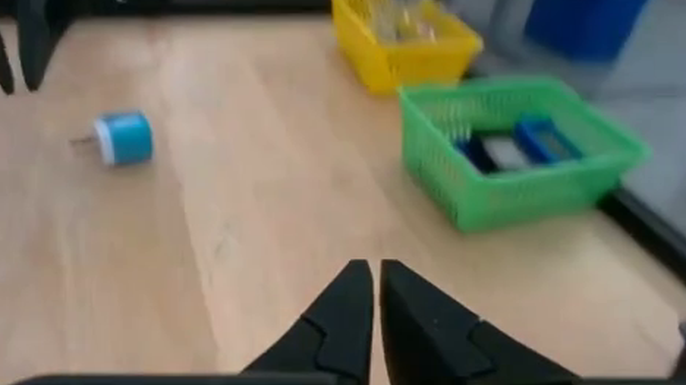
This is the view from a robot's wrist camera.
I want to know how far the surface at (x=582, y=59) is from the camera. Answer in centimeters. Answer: 282.2 centimetres
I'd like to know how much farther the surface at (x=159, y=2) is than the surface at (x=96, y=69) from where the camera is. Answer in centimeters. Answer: 9.8 centimetres
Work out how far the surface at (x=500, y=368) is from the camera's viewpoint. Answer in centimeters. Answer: 6.0 centimetres
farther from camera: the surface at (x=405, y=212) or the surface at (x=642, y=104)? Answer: the surface at (x=642, y=104)
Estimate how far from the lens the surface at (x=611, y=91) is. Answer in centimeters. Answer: 261.1 centimetres
